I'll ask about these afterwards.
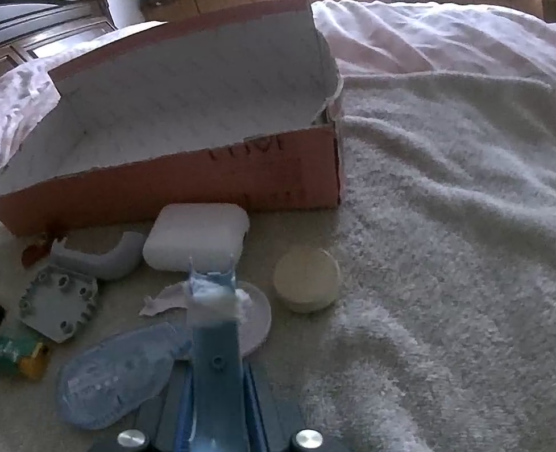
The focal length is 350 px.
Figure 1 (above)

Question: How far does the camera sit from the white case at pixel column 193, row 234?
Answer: about 17.7 cm

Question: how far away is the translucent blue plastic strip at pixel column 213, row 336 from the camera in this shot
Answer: about 10.8 cm

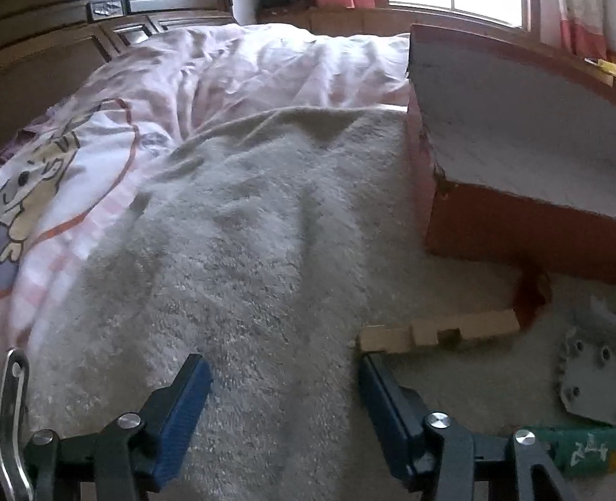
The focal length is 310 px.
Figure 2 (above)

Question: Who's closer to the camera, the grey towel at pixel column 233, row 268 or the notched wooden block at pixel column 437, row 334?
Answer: the notched wooden block

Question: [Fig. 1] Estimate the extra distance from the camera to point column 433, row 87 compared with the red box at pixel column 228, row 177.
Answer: about 10.1 cm

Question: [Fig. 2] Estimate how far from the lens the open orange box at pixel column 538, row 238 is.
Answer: about 12.6 cm

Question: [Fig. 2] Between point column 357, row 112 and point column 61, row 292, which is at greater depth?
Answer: point column 357, row 112

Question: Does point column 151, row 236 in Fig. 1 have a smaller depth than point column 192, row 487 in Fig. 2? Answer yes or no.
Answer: no

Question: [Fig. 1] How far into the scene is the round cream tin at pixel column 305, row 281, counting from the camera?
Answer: about 15.5 cm

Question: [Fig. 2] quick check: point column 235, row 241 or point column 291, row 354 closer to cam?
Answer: point column 291, row 354

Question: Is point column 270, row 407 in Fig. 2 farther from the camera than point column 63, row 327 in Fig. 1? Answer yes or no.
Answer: no

